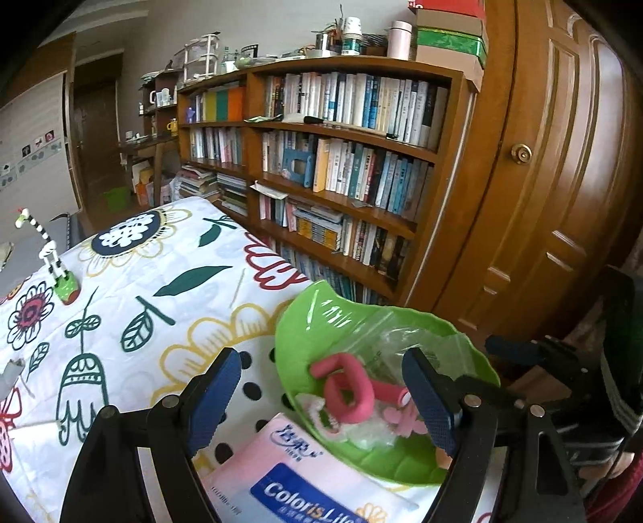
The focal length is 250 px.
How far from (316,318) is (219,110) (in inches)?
55.32

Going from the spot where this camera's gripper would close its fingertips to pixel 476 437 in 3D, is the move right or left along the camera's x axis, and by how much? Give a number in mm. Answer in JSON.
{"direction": "right", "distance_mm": 46}

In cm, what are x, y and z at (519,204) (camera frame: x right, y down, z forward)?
(65.4, -26.5, 60.3)

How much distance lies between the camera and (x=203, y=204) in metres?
0.449

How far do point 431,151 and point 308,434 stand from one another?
2.304 ft

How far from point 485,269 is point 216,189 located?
1429mm

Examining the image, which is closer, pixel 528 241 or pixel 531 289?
pixel 528 241

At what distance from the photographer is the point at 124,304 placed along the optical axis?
0.243 m

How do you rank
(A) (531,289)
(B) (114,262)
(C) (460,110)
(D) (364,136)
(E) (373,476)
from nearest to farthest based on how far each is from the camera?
(E) (373,476) → (B) (114,262) → (C) (460,110) → (D) (364,136) → (A) (531,289)

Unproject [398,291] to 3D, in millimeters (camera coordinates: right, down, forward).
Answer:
(267, 26, 857)

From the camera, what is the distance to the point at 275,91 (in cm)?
78.4

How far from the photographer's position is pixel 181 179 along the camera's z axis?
1399 mm

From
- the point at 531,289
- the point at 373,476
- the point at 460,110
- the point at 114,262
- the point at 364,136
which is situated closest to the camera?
the point at 373,476

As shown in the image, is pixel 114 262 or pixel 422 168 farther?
pixel 422 168

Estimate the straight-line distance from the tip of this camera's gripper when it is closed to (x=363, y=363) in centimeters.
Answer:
10.4

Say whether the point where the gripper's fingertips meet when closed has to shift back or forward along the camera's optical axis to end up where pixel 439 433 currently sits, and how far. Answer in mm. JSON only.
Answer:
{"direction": "back", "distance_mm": 61}

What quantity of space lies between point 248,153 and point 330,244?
0.556 meters

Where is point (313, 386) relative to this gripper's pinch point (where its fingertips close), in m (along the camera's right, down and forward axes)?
(-0.008, 0.056, 0.078)

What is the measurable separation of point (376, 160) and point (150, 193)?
90.79 inches

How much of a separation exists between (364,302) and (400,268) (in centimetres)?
25.4

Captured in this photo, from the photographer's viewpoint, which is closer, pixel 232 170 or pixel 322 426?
pixel 322 426

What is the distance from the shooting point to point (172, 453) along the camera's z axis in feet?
0.162

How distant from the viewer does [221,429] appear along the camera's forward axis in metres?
0.172

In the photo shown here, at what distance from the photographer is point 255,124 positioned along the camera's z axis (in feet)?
2.727

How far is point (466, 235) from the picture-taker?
797 millimetres

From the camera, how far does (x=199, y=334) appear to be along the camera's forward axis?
0.781 feet

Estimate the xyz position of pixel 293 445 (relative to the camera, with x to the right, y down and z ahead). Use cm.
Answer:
(-1.9, 10.4, 13.4)
